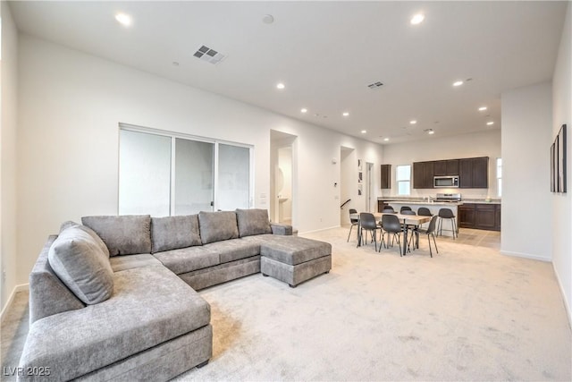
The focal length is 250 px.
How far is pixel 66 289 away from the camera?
5.33ft

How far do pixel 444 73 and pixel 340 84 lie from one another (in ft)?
5.37

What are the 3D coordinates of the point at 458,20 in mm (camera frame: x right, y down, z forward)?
(1889, -1865, 2684)

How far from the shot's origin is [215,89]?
4621 mm

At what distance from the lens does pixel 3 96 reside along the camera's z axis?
244 cm

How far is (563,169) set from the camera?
264 centimetres

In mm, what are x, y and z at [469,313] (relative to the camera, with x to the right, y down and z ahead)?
(1844, 1230, 2467)

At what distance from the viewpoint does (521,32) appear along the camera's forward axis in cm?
290

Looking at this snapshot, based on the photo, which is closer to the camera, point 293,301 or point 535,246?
point 293,301

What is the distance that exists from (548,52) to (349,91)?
270cm

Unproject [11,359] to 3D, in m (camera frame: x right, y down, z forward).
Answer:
(-2.00, 1.22, 1.79)

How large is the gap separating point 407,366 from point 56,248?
2.53m

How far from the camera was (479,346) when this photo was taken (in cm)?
195

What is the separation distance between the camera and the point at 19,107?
3.02 meters

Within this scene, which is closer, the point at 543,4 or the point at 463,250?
the point at 543,4

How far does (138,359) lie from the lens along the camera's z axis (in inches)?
58.2

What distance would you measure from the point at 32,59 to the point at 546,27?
20.3ft

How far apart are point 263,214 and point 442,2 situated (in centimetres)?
364

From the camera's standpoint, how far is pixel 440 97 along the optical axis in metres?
4.93

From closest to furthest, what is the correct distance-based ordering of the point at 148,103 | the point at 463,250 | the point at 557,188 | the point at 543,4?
the point at 543,4, the point at 557,188, the point at 148,103, the point at 463,250

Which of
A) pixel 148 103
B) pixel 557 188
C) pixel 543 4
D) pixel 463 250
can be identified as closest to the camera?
pixel 543 4

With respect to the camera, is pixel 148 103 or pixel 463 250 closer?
pixel 148 103

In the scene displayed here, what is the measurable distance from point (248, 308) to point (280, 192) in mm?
6291
